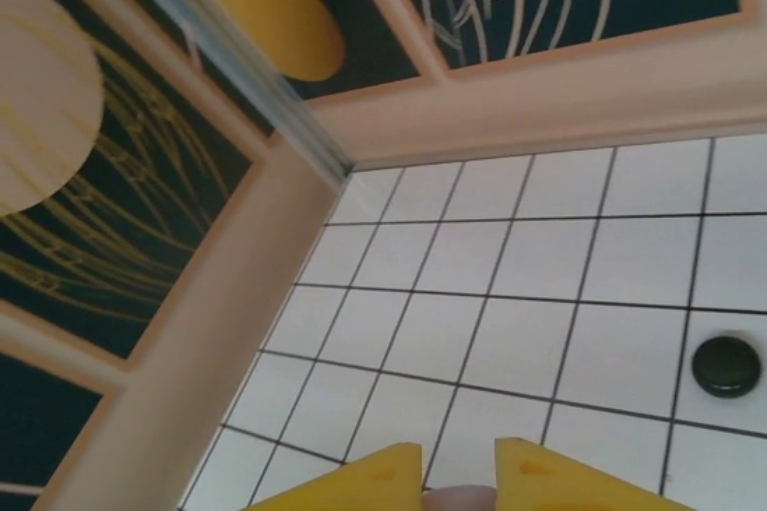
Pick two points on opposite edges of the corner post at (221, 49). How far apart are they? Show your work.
Real size: about 5.7 cm
Endpoints: (210, 61), (241, 31)
Size in the image = sqrt((241 - 210)^2 + (61 - 31)^2) = 43 px
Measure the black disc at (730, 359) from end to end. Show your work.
Real size: about 5.0 cm
Endpoints: (712, 395), (741, 338)
Size in the image = sqrt((741 - 712)^2 + (395 - 338)^2) = 64 px
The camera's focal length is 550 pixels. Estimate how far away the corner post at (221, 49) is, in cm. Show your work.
Distance = focal length * real size / size in the image = 550 * 5.7 / 43 = 72.9 cm
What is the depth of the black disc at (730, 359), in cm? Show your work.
Distance = focal length * real size / size in the image = 550 * 5.0 / 64 = 43.0 cm
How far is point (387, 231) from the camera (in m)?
0.72
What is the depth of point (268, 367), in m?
0.69
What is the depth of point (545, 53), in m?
0.59
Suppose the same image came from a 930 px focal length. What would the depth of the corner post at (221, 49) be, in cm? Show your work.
Distance = focal length * real size / size in the image = 930 * 5.7 / 43 = 123.3 cm
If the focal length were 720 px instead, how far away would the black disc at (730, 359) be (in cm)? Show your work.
Distance = focal length * real size / size in the image = 720 * 5.0 / 64 = 56.2 cm
